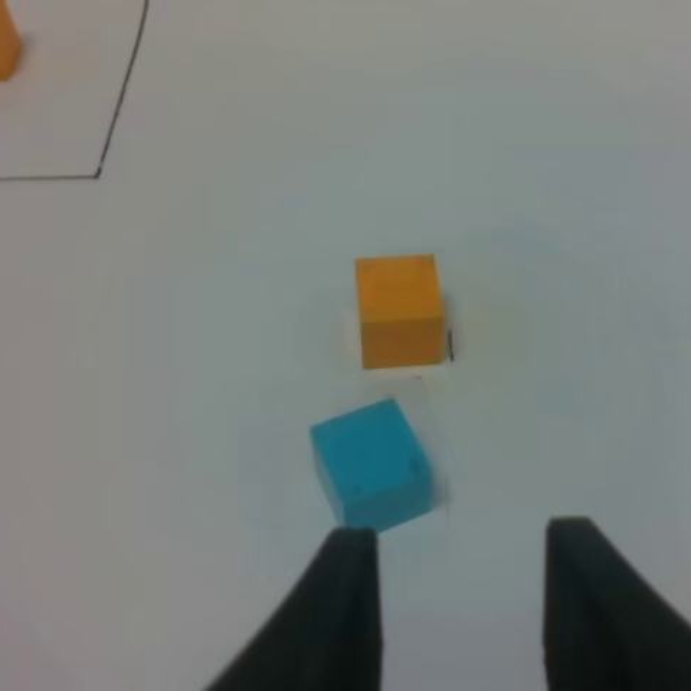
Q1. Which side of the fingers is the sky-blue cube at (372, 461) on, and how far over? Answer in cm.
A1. left: 1.8

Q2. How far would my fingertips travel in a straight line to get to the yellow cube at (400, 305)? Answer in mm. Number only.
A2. 304

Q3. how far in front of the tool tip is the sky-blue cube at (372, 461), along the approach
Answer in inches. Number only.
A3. 8.7

